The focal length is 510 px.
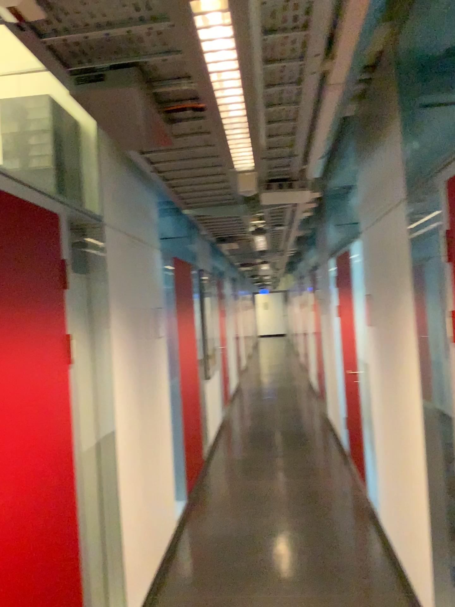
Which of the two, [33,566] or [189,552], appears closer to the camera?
[33,566]

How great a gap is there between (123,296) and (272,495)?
2.38m

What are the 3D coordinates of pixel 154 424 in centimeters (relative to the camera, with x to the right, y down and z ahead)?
(-51, 89, 355)

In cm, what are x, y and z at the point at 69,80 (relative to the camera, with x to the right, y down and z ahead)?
(-40, -54, 127)

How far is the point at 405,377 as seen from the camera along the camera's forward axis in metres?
2.54

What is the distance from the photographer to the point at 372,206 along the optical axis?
109 inches

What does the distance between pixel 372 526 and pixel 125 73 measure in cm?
346

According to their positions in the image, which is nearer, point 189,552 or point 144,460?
point 144,460

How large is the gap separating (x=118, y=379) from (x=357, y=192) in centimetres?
185

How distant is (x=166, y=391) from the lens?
4.07 meters

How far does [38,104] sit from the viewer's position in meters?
2.30

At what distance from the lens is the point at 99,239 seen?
2621mm

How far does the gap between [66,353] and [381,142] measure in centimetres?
184

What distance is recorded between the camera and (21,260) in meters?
1.75

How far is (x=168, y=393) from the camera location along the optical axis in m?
4.16

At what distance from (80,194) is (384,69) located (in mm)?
1644

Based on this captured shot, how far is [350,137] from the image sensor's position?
3357 millimetres

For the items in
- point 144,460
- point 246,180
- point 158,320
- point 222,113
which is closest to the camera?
point 222,113

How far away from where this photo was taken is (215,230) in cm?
427

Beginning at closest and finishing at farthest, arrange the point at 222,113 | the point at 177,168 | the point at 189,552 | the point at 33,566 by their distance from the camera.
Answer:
the point at 222,113
the point at 33,566
the point at 177,168
the point at 189,552

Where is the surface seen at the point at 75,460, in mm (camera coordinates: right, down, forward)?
(-717, 776, 2404)

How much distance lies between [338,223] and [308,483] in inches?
92.6

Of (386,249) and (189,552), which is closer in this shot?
(386,249)
